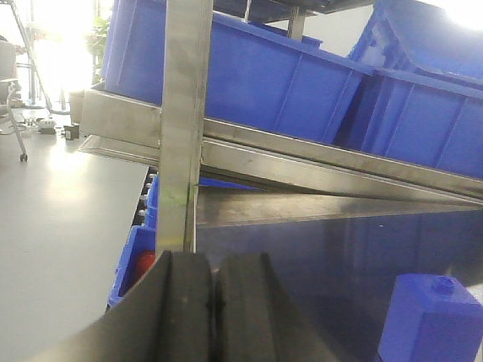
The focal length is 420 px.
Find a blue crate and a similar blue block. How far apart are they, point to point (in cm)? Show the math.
Blue crate: at (414, 118), depth ≈ 71.9 cm
Similar blue block: at (433, 329), depth ≈ 27.0 cm
Offset in the image plane ≈ 29.5 cm
Depth offset = 71.9 - 27.0 = 44.9 cm
Straight-line distance = √(offset in the image plane² + depth offset²) = √(29.5² + 44.9²) = 53.7 cm
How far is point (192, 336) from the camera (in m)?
0.08
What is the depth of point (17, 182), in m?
2.41
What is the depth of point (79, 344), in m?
0.07
